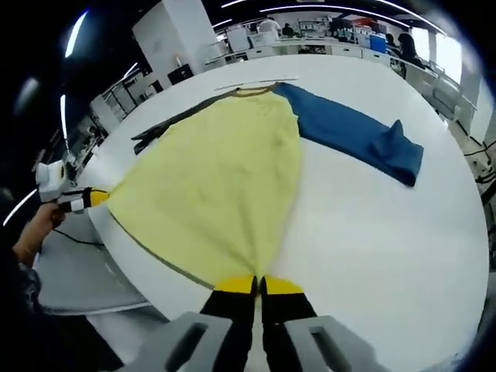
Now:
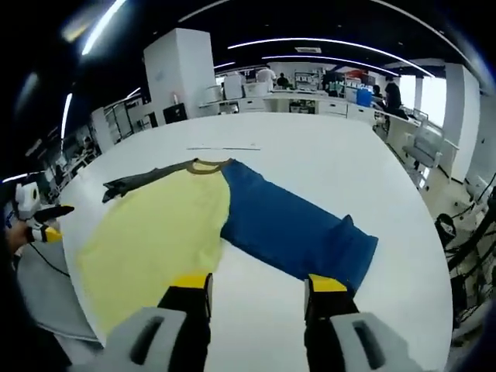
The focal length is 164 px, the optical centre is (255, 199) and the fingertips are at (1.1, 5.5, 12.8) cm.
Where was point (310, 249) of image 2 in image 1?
[375, 146]
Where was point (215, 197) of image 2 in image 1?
[276, 108]
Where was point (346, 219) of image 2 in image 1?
[396, 124]
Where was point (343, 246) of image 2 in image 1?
[397, 148]
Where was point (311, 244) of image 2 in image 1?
[375, 142]
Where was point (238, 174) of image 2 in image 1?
[290, 92]
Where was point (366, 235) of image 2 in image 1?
[413, 144]
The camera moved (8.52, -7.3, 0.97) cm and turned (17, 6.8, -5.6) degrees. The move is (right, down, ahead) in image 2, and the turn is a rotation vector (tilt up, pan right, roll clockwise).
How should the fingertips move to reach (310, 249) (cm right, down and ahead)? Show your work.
In image 1: (375, 146)
Lens distortion: too large to triangulate
Estimated depth ≈ 19.8 cm
Right of the camera ≈ 7.2 cm
Down from the camera ≈ 6.5 cm
Offset = (right, down, depth) − fingertips = (7.2, 6.5, 19.8) − (1.1, 5.5, 12.8) = (6.1, 1.0, 7.0) cm
Between the fingers? no
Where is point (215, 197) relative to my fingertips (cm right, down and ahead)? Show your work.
In image 1: (276, 108)
Lens distortion: large, but it mostly cancels out here
With the camera's turn undone = (276, 108) rotated by (-17, -6.8, 5.6) degrees = (261, 166)
Parallax in x = 261 − 215 = 46 px
Pixels from centre = 261 − 255 = 6 px
Depth = (focal length × move right − pixels from centre × move ahead) ÷ parallax = (164 × 8.52 − 6 × 0.97) ÷ 46 = (1397.28 − 5.82) ÷ 46 = 1391.46 ÷ 46 = 30.2 cm
Right of the camera = (x − centre x) × depth ÷ focal length = (215 − 255) × 30.2 ÷ 164 = -7.4 cm
Down from the camera = (y − centre y) × depth ÷ focal length = (197 − 199) × 30.2 ÷ 164 = -0.4 cm
Offset = (right, down, depth) − fingertips = (-7.4, -0.4, 30.2) − (1.1, 5.5, 12.8) = (-8.5, -5.9, 17.4) cm
Between the fingers? no
